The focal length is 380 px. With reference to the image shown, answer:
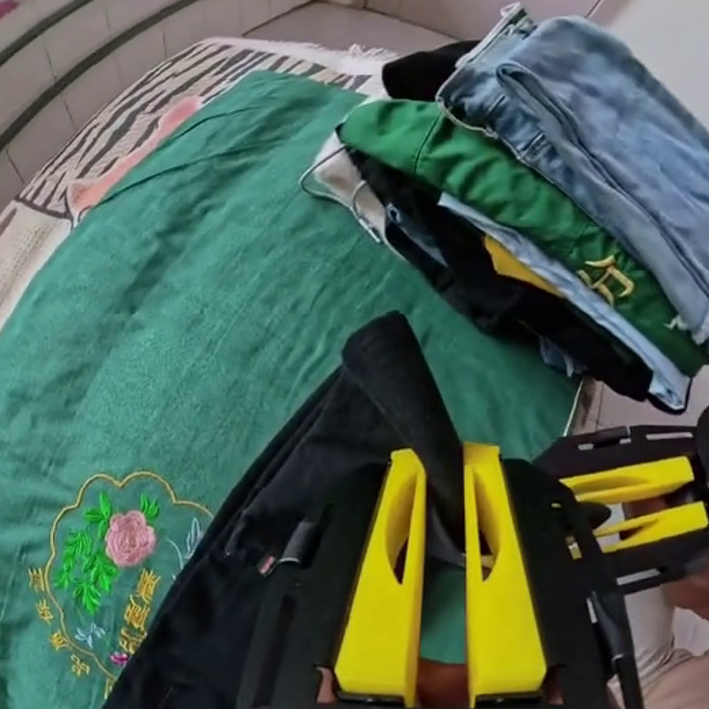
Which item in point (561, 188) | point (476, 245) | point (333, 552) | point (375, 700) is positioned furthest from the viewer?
point (476, 245)

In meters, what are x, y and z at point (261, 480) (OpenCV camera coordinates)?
(-0.108, 0.134, 0.411)

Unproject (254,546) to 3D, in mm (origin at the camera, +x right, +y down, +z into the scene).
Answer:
(-119, 201, 382)

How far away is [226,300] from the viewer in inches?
19.57

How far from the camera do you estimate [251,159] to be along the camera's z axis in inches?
23.52

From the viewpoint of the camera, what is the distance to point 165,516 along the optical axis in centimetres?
39.5

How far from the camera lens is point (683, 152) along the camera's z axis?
31.6cm

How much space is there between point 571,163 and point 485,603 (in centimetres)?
36.2

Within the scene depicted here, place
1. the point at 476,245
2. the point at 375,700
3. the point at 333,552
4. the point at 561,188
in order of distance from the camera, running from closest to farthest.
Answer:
the point at 375,700 → the point at 333,552 → the point at 561,188 → the point at 476,245

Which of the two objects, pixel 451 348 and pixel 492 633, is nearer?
pixel 492 633

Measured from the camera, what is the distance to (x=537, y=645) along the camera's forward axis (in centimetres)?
4.9

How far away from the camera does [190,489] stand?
0.41 metres

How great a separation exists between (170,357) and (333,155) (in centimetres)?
34.1

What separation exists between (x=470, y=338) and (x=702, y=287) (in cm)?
30.3

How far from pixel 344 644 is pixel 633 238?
39.6 cm

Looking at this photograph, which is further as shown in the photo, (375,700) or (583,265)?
(583,265)

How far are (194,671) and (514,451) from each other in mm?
485

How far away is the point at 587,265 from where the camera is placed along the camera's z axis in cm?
33.8

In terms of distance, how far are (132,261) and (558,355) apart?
2.003ft

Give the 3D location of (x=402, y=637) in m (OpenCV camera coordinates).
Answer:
(0.007, 0.052, 0.057)

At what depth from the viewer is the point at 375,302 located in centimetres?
51.8

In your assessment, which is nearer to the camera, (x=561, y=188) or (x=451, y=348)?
(x=561, y=188)

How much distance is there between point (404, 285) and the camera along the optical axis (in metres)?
0.53
